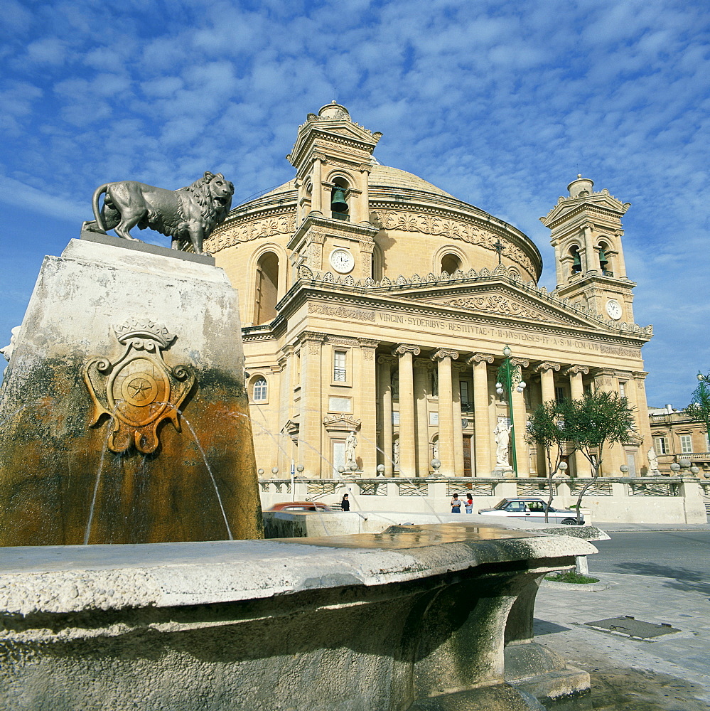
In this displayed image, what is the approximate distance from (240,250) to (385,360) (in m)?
16.7

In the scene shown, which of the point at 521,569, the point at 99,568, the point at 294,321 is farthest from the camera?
the point at 294,321

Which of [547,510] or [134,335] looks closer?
[134,335]

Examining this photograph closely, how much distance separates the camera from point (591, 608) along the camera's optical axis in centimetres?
812

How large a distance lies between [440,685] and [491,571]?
745mm

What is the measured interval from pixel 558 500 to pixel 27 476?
28.5m

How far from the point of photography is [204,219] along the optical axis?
6086 millimetres

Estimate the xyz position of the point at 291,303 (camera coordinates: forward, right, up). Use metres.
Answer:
(32.47, -3.65, 2.98)

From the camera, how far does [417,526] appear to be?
4.75 metres

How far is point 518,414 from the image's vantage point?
35.3m

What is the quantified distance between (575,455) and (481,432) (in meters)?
8.46

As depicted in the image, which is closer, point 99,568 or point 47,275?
point 99,568

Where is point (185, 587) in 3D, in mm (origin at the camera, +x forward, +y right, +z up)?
(1846, -551, -753)

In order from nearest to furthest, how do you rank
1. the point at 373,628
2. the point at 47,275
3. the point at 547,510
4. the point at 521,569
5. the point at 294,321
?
the point at 373,628
the point at 521,569
the point at 47,275
the point at 547,510
the point at 294,321

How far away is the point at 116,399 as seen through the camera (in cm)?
449

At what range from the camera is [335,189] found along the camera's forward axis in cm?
3609

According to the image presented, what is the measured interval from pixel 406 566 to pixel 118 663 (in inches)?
44.3

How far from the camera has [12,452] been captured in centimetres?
407

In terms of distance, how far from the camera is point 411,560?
2.42 meters

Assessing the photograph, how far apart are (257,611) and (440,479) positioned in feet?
87.7

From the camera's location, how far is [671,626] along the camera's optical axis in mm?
6930

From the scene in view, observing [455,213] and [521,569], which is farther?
[455,213]

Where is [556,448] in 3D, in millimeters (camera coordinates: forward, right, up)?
(39406, 13928, -6472)
